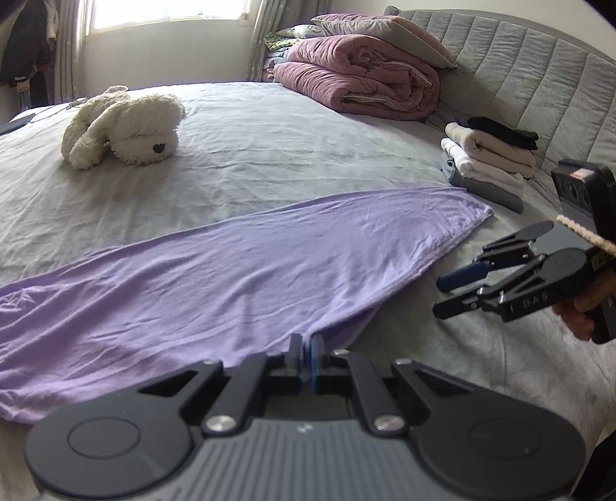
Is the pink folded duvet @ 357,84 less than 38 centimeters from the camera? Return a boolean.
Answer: false
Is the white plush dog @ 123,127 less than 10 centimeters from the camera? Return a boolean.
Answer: false
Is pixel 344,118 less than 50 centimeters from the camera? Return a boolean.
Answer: false
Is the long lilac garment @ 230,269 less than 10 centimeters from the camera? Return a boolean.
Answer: false
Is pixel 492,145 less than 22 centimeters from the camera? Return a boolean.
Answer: false
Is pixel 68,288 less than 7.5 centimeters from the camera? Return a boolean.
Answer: false
